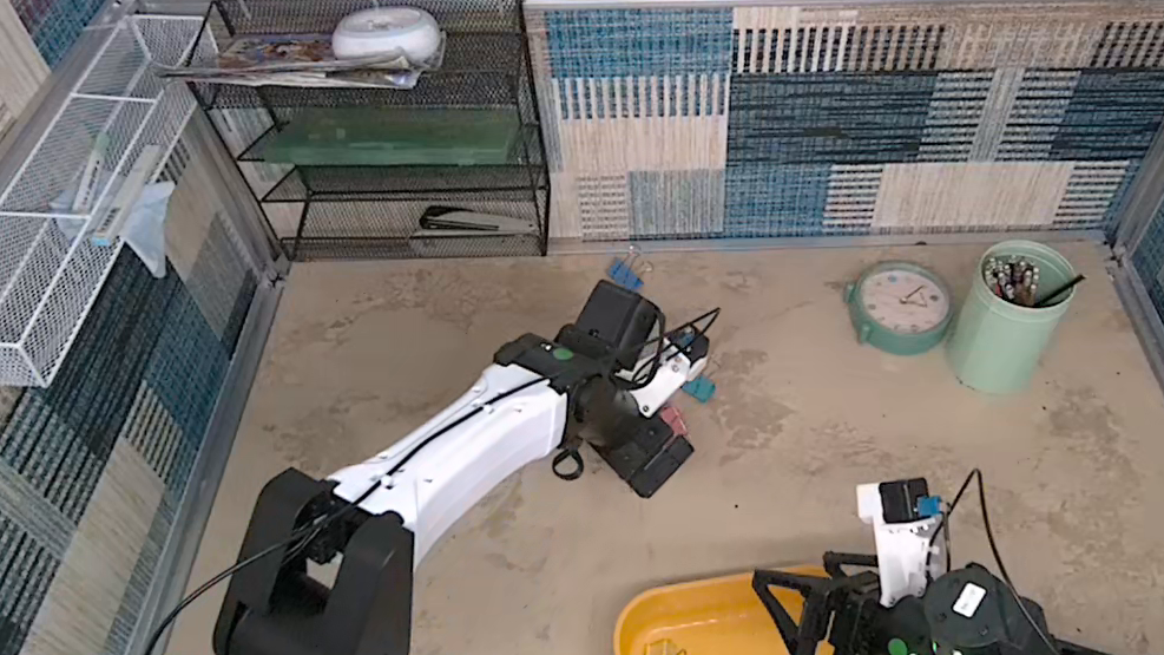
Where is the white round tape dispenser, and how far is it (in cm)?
(375, 37), 90.8 cm
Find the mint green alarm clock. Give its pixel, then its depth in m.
(893, 308), 1.125 m
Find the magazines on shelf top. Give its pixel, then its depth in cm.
(296, 58), 93.3 cm
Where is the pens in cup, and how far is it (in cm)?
(1019, 282), 95.1 cm
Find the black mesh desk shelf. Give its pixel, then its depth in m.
(367, 126), 1.048 m
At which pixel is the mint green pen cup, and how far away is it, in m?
(1003, 335), 0.990 m
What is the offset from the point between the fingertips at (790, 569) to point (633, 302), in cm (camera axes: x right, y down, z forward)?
-13.2, -22.5, -1.9
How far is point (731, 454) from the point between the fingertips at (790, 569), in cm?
27.7
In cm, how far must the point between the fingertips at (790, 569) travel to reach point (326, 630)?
40.3
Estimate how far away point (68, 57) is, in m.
0.863
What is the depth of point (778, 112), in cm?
111.9
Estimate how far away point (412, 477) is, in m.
0.530
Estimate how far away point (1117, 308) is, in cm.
116.7
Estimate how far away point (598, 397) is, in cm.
68.0
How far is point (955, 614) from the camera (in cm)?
57.2
